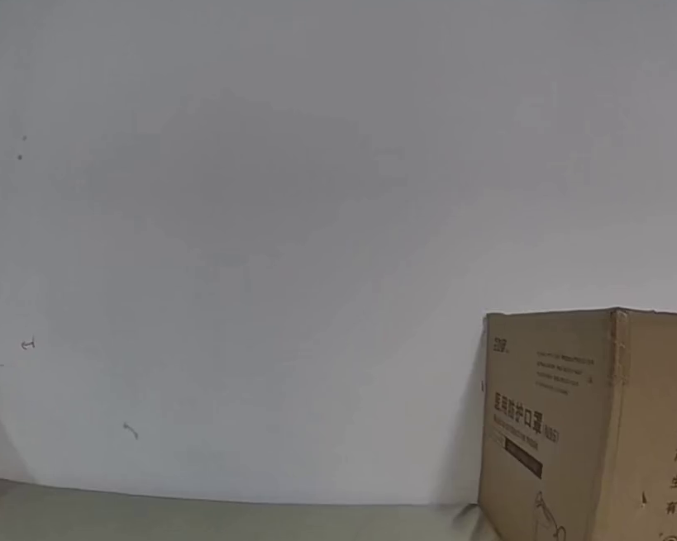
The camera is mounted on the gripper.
<question>Tell me how far into the scene pixel <212, 478> sits, measured from the camera.</question>
<answer>110.9 cm.</answer>
<question>Tell me how far into the scene pixel <57, 78> sits, measured from the camera.</question>
<answer>124.6 cm.</answer>
<question>Tell me how far into the scene pixel <474, 378> sits, measured from the camera.</question>
<answer>113.6 cm.</answer>
<question>Tell me how far into the scene pixel <276, 283> sits, measured from the camera.</question>
<answer>116.6 cm.</answer>
<question>Tell me how far into the scene pixel <182, 416> sits, measured from the camera.</question>
<answer>112.9 cm.</answer>
<question>Tell me how far into the scene pixel <186, 465> sits, measured from the camera.</question>
<answer>111.3 cm.</answer>
<question>How far is pixel <276, 283> from pixel <298, 505>?</question>
<answer>55.3 cm.</answer>
<question>Give the depth of pixel <298, 505> relative to the camera.</question>
<answer>104.6 cm.</answer>
